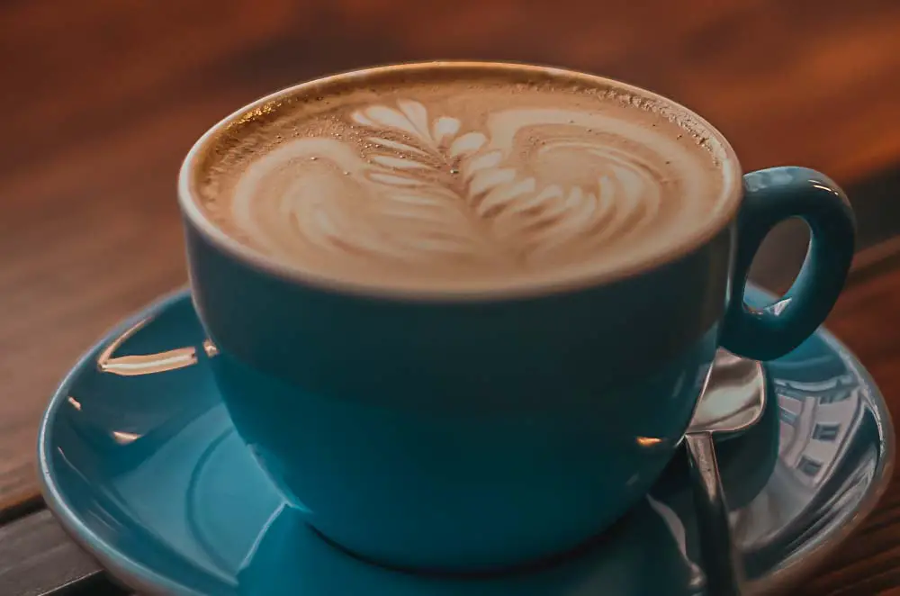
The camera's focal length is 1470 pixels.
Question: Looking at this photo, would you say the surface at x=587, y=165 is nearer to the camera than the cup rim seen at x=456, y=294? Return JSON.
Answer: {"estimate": false}

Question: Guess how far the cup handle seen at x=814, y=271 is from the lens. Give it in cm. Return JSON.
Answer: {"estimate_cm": 29}

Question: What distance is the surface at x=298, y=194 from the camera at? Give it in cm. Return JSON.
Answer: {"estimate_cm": 28}

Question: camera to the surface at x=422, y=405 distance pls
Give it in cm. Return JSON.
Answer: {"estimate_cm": 24}

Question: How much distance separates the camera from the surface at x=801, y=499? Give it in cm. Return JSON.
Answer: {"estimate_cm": 28}

